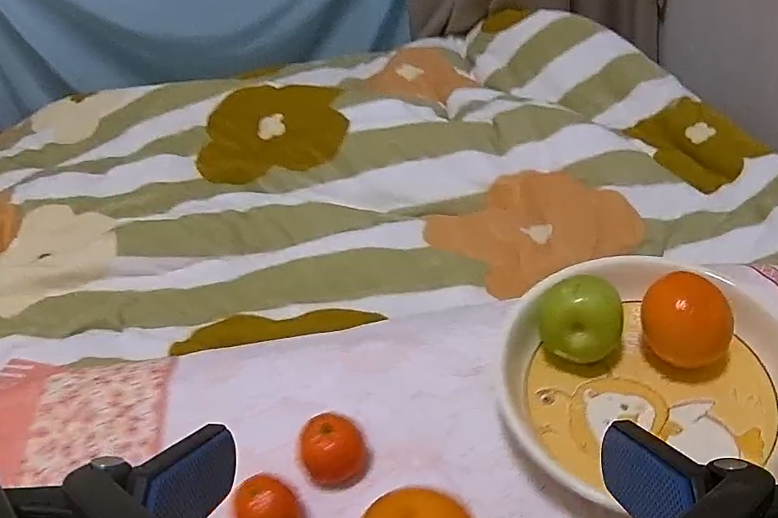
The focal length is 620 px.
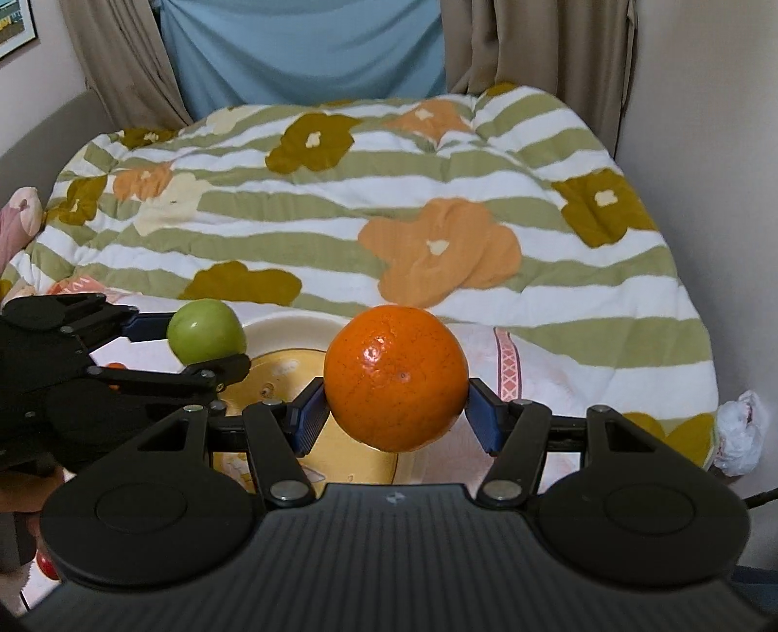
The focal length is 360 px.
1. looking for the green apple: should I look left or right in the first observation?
Right.
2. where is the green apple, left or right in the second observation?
Left.
